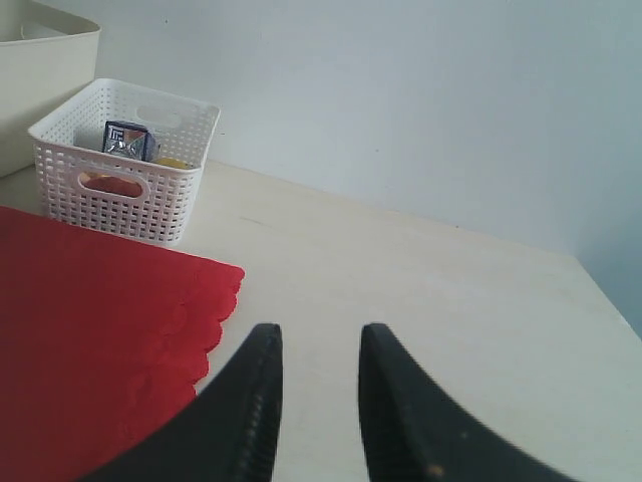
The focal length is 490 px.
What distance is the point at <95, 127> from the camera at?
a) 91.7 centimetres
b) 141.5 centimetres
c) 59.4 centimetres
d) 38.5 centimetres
c

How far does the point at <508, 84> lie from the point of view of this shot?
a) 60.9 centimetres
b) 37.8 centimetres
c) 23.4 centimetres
a

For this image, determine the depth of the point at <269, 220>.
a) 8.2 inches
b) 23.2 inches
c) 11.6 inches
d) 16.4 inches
b

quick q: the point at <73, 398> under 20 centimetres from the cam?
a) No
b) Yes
a

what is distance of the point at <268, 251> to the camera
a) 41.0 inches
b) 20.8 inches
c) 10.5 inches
b

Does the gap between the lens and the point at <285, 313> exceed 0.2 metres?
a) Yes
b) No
a

